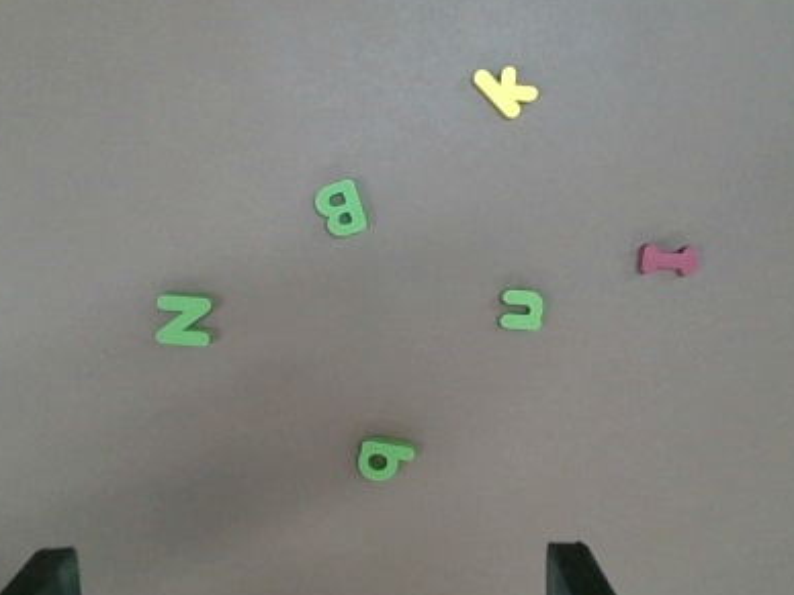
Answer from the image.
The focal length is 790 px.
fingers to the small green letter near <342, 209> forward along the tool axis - 300 millimetres
